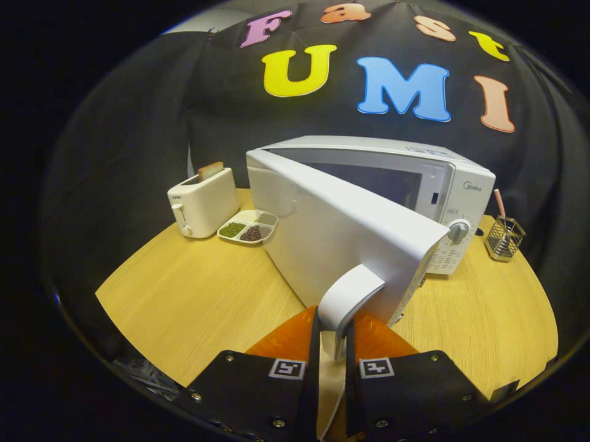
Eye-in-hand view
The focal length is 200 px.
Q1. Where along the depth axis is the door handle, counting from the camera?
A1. Around 10.8 cm

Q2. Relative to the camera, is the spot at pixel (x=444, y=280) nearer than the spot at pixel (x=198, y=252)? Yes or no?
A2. Yes

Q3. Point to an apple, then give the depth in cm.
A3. No apple in this image

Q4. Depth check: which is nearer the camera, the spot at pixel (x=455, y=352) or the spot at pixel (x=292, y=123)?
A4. The spot at pixel (x=455, y=352)

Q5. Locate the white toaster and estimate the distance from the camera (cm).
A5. (x=203, y=202), 51.1 cm

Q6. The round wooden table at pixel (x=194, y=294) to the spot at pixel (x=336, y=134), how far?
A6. Around 72.8 cm

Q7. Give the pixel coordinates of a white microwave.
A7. (x=428, y=178)

